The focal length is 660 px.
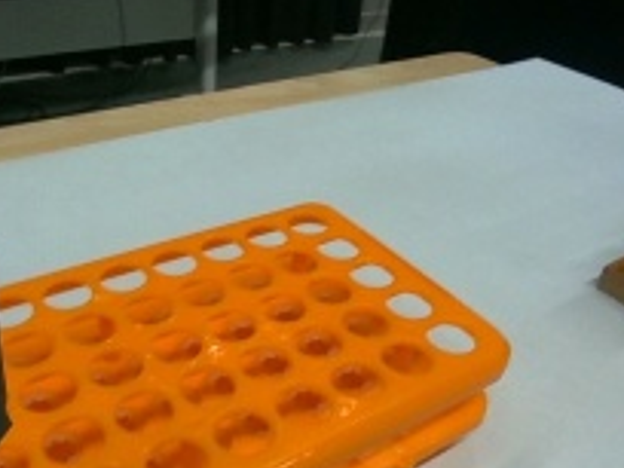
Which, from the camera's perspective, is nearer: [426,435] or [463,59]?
[426,435]

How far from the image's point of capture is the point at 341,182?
0.450 metres

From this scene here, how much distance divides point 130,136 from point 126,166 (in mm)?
48

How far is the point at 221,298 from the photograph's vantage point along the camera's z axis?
0.258 meters

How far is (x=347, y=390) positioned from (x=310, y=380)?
1.6 centimetres

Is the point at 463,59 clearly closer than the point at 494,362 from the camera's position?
No

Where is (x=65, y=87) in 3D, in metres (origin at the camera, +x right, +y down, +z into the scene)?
(-0.796, -0.474, 2.097)

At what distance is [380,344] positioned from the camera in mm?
240

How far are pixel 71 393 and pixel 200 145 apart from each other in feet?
0.935

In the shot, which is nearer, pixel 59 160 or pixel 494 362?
pixel 494 362

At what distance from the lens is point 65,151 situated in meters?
0.444

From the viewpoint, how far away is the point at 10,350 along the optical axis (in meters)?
0.219

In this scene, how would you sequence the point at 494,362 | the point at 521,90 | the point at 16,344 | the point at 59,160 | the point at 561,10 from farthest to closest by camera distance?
the point at 561,10 > the point at 521,90 > the point at 59,160 > the point at 494,362 > the point at 16,344

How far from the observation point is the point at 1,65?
2020 millimetres

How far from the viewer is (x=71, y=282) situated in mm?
252

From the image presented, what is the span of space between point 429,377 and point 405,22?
1.512m

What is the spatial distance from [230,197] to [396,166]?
128 mm

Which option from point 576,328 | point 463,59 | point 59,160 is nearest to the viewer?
point 576,328

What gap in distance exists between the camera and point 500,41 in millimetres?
1380

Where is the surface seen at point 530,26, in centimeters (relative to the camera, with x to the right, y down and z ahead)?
(41.3, -39.5, 130.6)

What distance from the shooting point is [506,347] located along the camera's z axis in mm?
249

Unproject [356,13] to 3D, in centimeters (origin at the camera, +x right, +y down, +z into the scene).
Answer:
(17.5, -89.8, 275.8)

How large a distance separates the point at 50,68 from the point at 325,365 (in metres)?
2.197
